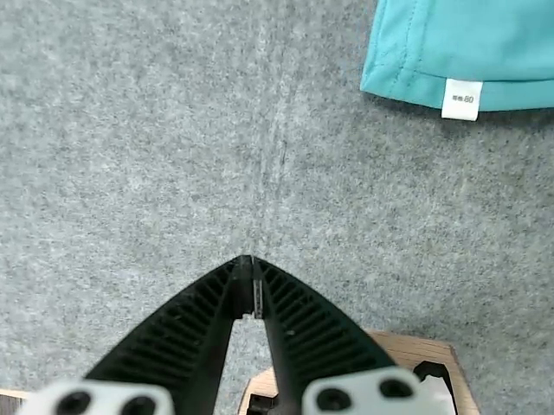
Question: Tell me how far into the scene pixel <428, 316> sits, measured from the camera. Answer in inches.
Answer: approx. 8.8 inches

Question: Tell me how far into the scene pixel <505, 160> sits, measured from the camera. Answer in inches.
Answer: approx. 7.6 inches

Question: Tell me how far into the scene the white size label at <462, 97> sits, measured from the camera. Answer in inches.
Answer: approx. 6.8 inches

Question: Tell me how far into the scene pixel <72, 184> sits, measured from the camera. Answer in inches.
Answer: approx. 8.1 inches

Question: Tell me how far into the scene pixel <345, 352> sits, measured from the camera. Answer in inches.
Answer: approx. 3.4 inches

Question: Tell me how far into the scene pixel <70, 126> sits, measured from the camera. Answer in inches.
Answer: approx. 7.7 inches

